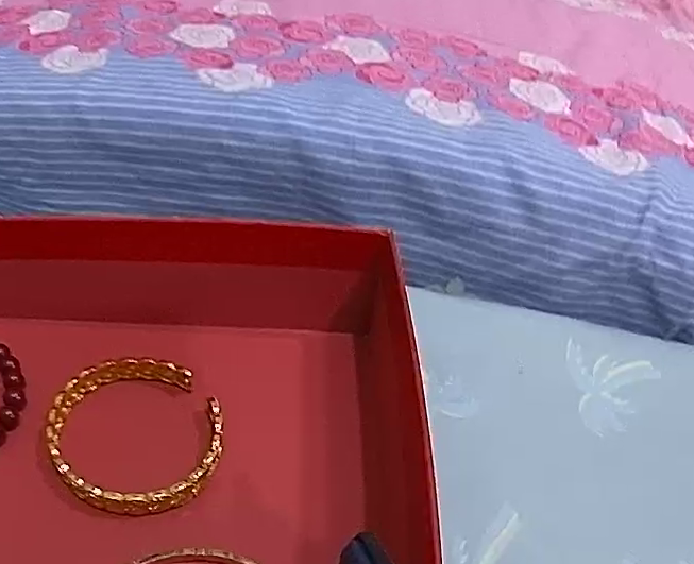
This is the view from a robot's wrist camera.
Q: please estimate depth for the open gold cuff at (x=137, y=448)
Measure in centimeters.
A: Approximately 19.8cm.
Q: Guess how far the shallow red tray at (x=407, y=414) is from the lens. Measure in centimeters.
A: Approximately 17.5cm.
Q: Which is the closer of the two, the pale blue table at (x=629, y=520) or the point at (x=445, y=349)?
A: The pale blue table at (x=629, y=520).
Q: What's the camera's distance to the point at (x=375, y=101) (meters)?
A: Approximately 0.321m.
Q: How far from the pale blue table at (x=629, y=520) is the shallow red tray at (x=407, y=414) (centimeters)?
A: Approximately 9.9cm.
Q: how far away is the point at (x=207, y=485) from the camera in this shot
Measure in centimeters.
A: Approximately 19.2cm.
